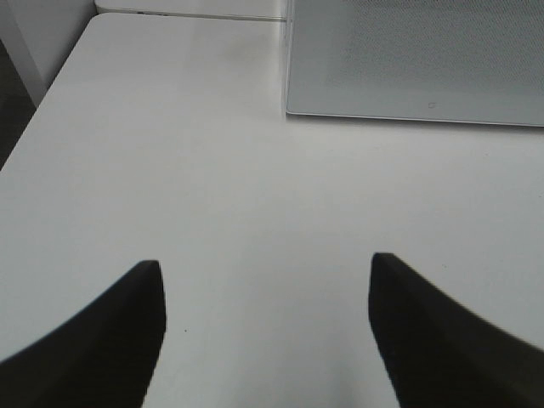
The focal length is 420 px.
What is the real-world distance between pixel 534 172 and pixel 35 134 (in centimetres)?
59.4

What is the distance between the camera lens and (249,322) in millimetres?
369

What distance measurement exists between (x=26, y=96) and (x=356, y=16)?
1691mm

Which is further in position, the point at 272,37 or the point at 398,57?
the point at 272,37

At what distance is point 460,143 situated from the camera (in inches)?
20.49

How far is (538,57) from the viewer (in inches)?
17.59

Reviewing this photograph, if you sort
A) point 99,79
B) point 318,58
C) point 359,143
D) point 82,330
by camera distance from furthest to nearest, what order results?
point 99,79 → point 359,143 → point 318,58 → point 82,330

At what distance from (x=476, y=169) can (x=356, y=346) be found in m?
0.264

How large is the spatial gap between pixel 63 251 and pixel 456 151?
45.0 centimetres

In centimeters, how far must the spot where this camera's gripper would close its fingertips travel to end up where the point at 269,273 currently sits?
28.5

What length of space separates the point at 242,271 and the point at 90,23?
517 millimetres

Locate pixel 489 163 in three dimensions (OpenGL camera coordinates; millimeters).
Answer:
(258, 26, -499)

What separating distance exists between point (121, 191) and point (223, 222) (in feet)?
0.395

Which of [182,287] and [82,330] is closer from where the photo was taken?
[82,330]

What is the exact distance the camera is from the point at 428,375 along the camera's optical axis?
0.084 m

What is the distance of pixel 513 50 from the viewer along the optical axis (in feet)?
1.449

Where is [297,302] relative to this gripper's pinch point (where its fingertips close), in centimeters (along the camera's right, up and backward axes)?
(2.4, -7.5, -26.2)

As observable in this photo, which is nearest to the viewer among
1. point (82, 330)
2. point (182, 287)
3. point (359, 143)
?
point (82, 330)

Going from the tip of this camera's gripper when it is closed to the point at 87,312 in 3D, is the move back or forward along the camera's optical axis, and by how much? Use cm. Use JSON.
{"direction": "back", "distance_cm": 3.2}

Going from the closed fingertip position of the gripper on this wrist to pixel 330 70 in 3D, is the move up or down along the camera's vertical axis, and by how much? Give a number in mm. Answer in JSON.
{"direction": "up", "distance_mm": 159}

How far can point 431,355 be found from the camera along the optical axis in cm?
8.3

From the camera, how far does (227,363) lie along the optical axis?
0.346 metres

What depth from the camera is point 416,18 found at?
41.8 cm

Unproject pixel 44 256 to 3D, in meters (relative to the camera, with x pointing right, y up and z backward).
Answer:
(-0.217, -0.068, -0.407)

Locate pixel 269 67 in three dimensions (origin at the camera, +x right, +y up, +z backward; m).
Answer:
(-0.001, 0.173, -0.617)

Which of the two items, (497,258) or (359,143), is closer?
(497,258)

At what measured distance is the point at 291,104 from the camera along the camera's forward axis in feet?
1.671
